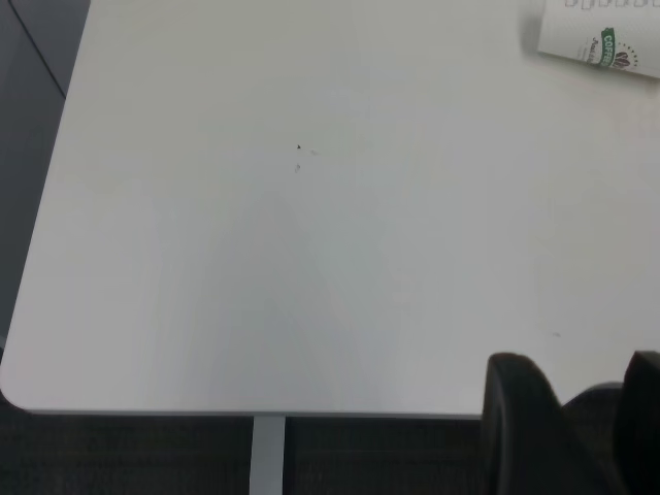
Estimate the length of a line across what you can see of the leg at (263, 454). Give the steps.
True span ≈ 6.9 cm
Endpoints: (252, 454), (283, 456)
Span in the image = √((283 - 252)² + (456 - 454)²) = 31 px
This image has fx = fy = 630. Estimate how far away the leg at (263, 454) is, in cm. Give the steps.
Distance = focal length × true span / span in the image = 630 × 6.9 / 31 = 140.2 cm
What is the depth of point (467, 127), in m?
0.573
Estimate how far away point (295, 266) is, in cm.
51.9
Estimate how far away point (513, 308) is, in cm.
49.9
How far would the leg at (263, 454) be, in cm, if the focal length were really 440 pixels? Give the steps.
Distance = focal length × true span / span in the image = 440 × 6.9 / 31 = 97.9 cm
